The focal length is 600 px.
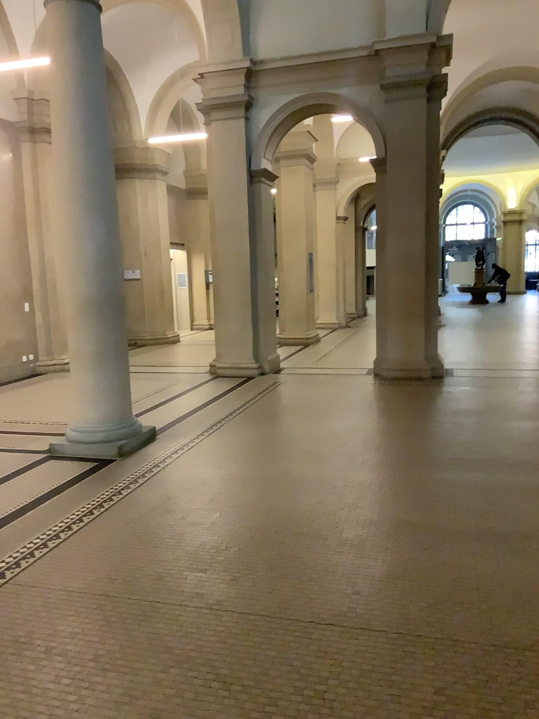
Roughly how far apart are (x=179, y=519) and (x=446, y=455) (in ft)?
7.45

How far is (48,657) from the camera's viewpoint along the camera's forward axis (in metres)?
2.48

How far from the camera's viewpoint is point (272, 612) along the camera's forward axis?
2756mm

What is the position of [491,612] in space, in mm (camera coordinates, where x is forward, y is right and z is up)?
(2693, 1007, -1177)

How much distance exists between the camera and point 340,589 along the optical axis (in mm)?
2934

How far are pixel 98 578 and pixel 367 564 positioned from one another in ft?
4.66

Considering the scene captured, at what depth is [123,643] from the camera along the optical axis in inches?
101

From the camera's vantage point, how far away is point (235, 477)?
4.58 meters

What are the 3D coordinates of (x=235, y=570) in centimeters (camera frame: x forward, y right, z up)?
(316, -17, -116)

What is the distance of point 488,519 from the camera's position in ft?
12.1

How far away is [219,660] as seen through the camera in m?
2.43

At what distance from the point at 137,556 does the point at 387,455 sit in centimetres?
235

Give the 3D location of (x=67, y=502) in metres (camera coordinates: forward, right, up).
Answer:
(4.18, -1.41, -1.06)

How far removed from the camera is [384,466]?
15.4 ft

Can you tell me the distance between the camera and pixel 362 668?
235 cm

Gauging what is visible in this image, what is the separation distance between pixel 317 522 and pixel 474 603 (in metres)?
1.18
